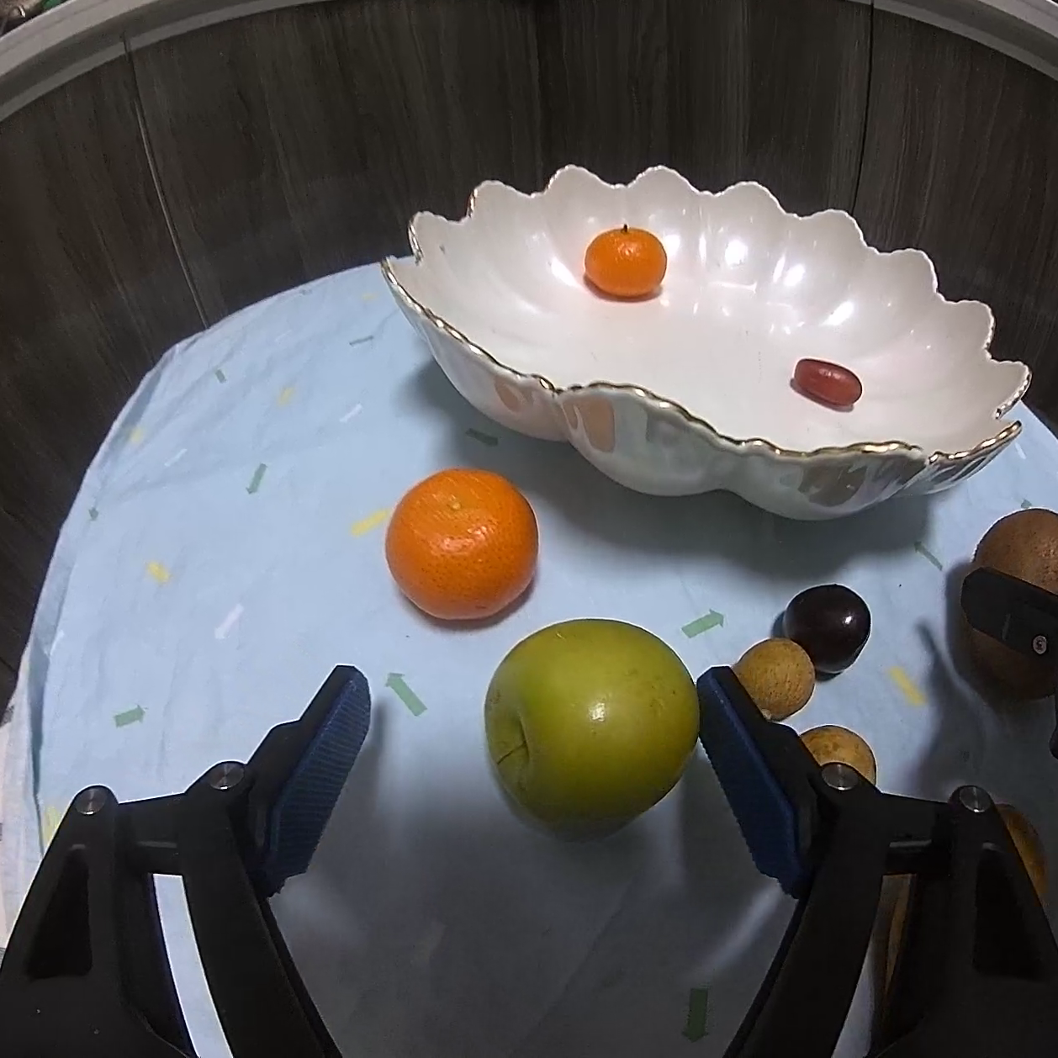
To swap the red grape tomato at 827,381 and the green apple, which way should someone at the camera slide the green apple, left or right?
Right
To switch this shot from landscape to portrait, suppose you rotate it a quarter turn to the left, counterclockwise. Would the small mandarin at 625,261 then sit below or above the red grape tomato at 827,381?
Below
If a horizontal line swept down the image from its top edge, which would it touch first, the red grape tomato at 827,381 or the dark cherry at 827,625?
The red grape tomato
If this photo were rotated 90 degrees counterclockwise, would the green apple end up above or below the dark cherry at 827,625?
Below
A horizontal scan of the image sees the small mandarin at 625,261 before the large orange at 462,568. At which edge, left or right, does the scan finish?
Left
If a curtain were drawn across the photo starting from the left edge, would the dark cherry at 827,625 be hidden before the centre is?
No
